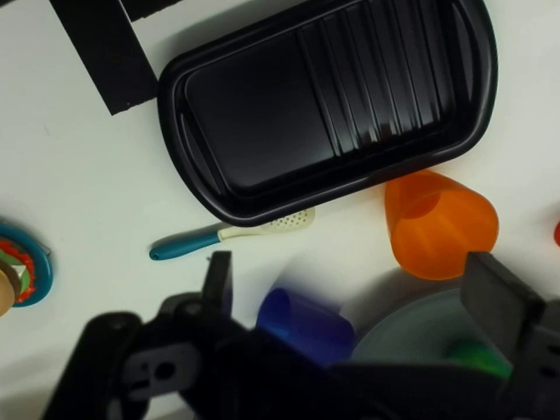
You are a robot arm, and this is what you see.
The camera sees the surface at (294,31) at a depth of 32.6 cm.
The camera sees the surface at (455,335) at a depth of 46.8 cm.
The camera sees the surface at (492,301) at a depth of 14.2 cm.
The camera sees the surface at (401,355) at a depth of 47.9 cm.
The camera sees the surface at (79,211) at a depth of 39.3 cm.
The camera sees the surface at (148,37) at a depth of 32.9 cm.
